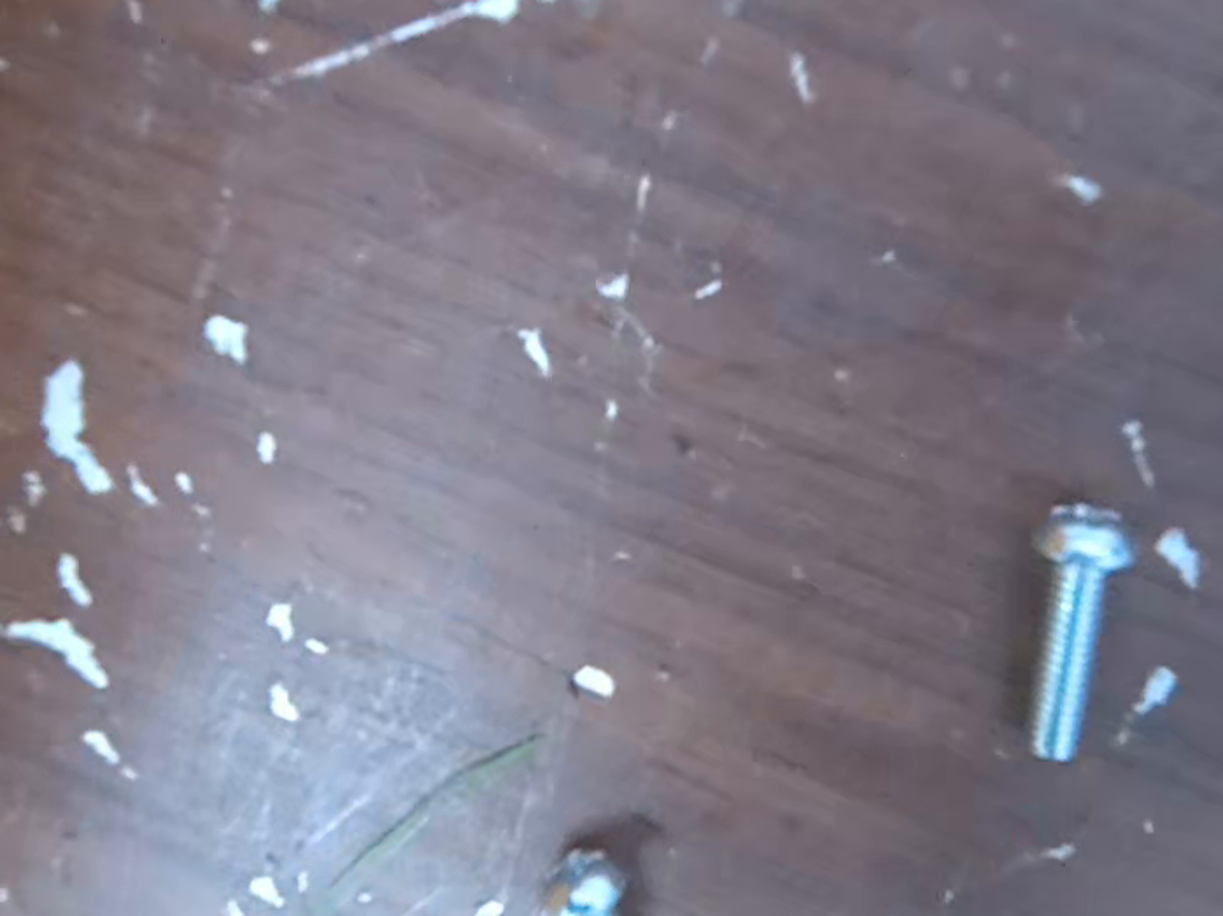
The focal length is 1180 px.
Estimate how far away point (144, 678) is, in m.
0.126
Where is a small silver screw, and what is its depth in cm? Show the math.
Location: (1080, 540)
Edges: (1029, 739), (1096, 509)
Size in pixels = √((1096 - 1029)² + (739 - 509)²) = 240 px
Real size ≈ 2.3 cm
Depth = focal length × real size / size in pixels = 1180 × 2.3 / 240 = 11.3 cm
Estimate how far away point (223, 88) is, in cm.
11.3
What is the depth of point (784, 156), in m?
0.112
